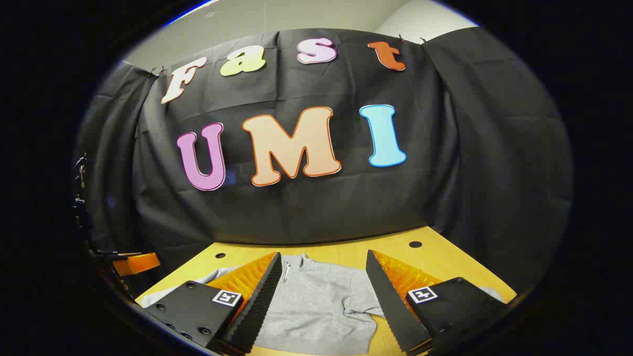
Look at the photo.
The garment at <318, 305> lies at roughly 31.7 cm from the camera.
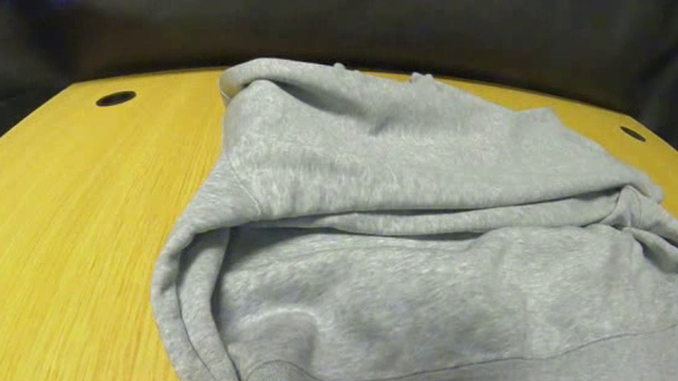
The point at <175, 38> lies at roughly 50.2 cm from the camera.
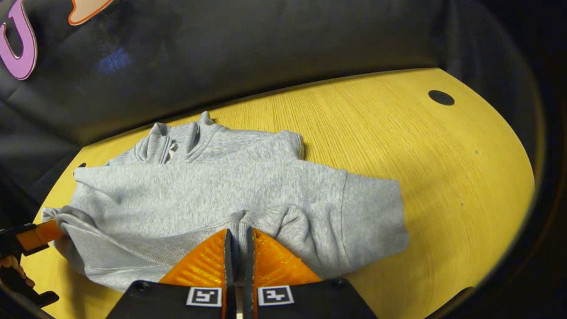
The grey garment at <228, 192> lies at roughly 19.6 cm from the camera.
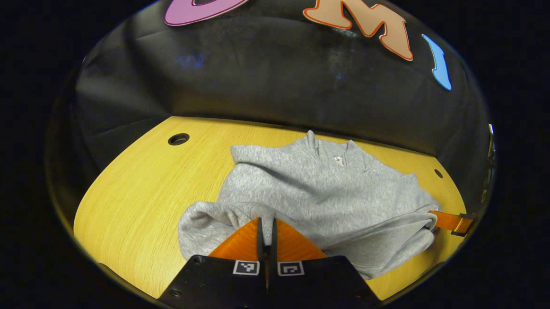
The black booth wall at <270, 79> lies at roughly 29.6 cm from the camera.
